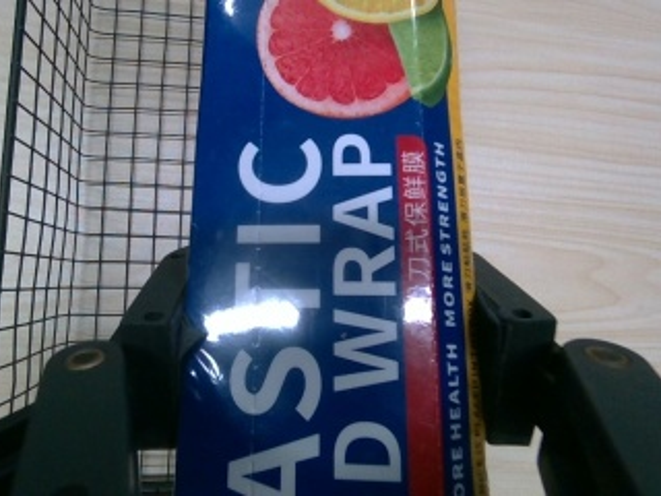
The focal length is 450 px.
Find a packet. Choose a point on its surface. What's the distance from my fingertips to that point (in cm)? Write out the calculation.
Where the fingertips would meet: pixel (313, 278), depth ≈ 11.4 cm
Packet: pixel (331, 393), depth ≈ 7.1 cm
Forward = object depth − fingertip depth = 7.1 − 11.4 = -4.3 cm
Right of the fingertips ≈ -0.1 cm
Down from the fingertips ≈ 1.5 cm
Distance = √(forward² + right² + down²) = √((-4.3)² + (-0.1)² + 1.5²) = 4.6 cm
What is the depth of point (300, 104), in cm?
8.1
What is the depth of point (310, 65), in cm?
8.2
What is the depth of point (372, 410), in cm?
7.0
